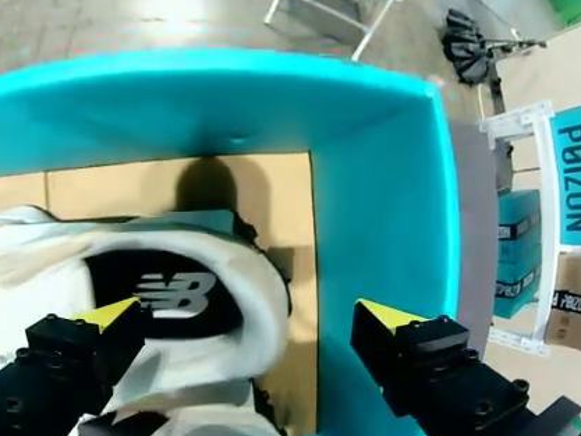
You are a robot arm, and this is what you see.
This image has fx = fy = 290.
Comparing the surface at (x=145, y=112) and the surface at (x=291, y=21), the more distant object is the surface at (x=291, y=21).
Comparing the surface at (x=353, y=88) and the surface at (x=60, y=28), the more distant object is the surface at (x=60, y=28).
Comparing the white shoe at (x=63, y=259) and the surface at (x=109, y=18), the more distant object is the surface at (x=109, y=18).
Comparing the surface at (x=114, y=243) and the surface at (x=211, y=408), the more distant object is the surface at (x=211, y=408).
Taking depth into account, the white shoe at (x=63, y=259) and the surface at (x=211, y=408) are 15.0 cm apart.
